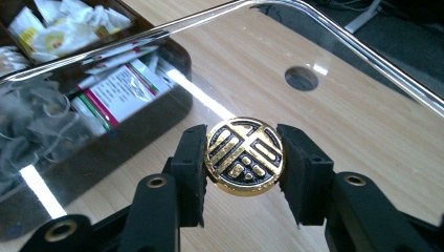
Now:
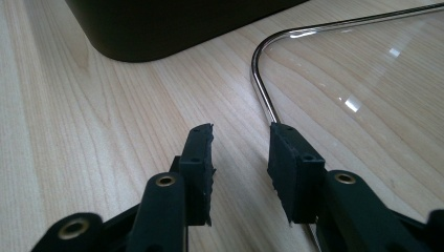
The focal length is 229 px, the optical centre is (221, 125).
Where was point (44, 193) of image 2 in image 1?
out of view
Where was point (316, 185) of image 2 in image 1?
on the gripper
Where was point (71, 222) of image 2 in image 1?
on the gripper
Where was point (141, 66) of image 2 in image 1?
[15, 242]
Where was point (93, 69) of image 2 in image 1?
out of view
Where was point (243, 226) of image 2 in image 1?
out of view
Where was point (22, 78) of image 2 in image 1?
out of view
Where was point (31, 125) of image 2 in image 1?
out of view
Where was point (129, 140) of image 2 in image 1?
out of view
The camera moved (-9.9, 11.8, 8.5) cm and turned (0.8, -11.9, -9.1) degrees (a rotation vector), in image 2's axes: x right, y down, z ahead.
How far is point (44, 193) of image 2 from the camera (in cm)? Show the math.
In image 1: out of view, so can't triangulate
Depth by eye ≈ 10.6 cm
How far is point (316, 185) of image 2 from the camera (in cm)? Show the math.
In image 1: it moves with the camera, so can't triangulate
Depth by eye ≈ 6.7 cm
